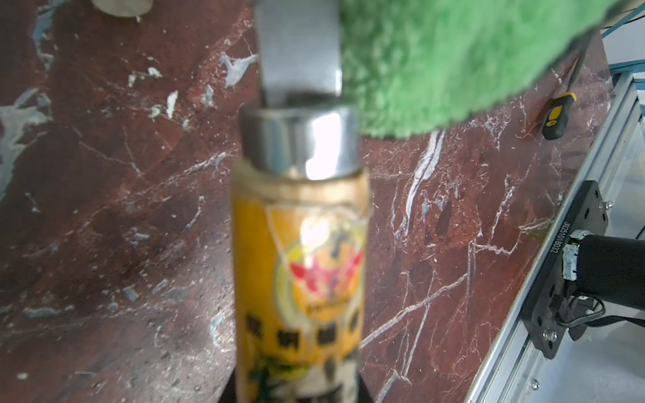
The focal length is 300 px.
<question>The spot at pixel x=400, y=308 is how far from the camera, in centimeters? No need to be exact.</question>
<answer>It's roughly 23 cm from the lens.</answer>
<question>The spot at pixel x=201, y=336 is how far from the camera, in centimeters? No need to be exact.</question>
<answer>It's roughly 15 cm from the lens.</answer>
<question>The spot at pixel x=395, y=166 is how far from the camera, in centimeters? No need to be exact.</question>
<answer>It's roughly 22 cm from the lens.</answer>
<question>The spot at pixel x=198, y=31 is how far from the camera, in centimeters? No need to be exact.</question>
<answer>It's roughly 14 cm from the lens.</answer>
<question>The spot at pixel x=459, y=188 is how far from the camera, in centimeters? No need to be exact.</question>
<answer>It's roughly 26 cm from the lens.</answer>
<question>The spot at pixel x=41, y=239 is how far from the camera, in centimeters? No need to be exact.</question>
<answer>It's roughly 11 cm from the lens.</answer>
